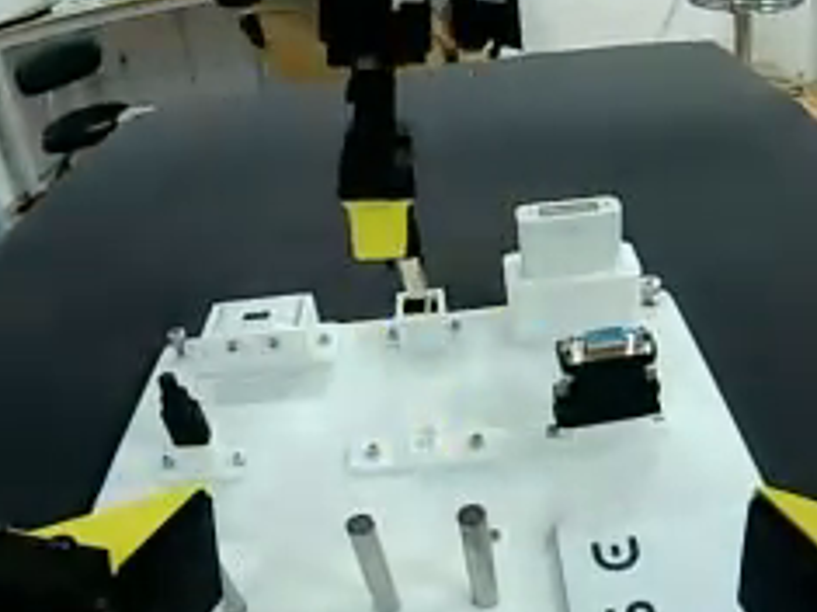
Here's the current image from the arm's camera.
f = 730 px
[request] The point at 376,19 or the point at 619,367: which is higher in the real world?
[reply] The point at 376,19.
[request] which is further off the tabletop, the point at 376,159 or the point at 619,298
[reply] The point at 376,159.
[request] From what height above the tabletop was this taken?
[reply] 20.0 cm.
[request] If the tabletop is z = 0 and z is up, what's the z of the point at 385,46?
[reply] 15.2 cm.
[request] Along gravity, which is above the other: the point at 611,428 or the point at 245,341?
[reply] The point at 245,341.
